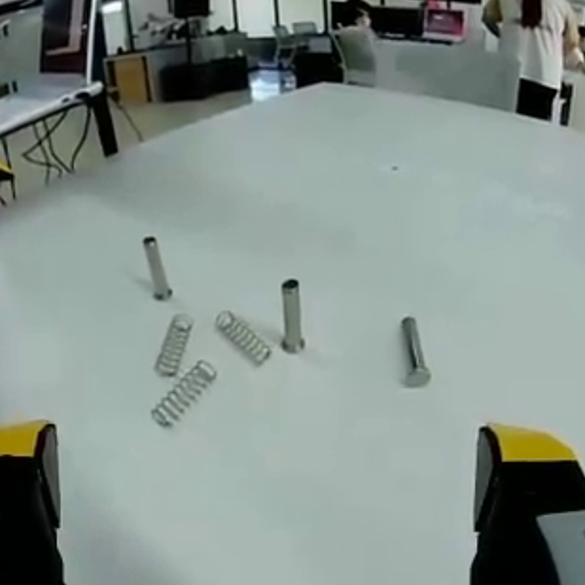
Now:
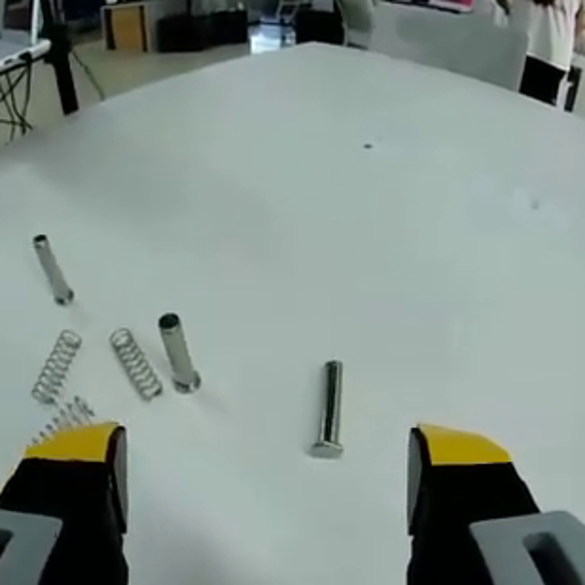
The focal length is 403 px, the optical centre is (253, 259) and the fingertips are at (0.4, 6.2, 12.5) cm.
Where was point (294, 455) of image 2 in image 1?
[390, 387]
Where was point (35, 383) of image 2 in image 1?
[154, 361]
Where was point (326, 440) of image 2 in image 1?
[415, 369]
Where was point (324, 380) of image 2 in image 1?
[403, 331]
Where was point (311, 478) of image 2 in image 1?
[406, 404]
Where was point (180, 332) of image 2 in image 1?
[297, 295]
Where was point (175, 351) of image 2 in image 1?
[290, 313]
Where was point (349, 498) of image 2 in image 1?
[439, 418]
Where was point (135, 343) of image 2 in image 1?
[238, 322]
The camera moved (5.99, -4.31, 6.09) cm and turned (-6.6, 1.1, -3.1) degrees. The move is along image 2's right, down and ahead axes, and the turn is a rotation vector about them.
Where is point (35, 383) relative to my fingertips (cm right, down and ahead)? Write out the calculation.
Same point in image 1: (154, 361)
Lens distortion: too large to triangulate
Depth by eye ≈ 22.7 cm
Right of the camera ≈ -14.3 cm
Down from the camera ≈ 8.1 cm
From the fingertips = (right, down, depth) - fingertips = (-14.3, 8.1, 22.7) - (0.4, 6.2, 12.5) = (-14.7, 1.9, 10.2) cm
Between the fingers? no
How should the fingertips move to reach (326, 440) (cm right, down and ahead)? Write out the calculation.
Same point in image 1: (415, 369)
Lens distortion: significant, but it mostly cancels in the depth
With the camera's turn undone = (415, 369) rotated by (6.6, -1.1, 3.1) degrees = (397, 328)
Shift in y = 328 - 440 = -112 px
Pixels from centre = 328 - 259 = 69 px
Depth = (focal length × move down - pixels from centre × move ahead) / shift = (403 × (-4.31) - 69 × 6.09) / (-112) = (-1736.93 - 420.21) / (-112) = -2157.14 / (-112) = 19.3 cm
Right of the camera ≈ 3.8 cm
Down from the camera ≈ 9.4 cm
From the fingertips = (right, down, depth) - fingertips = (3.8, 9.4, 19.3) - (0.4, 6.2, 12.5) = (3.4, 3.2, 6.8) cm
Between the fingers? no
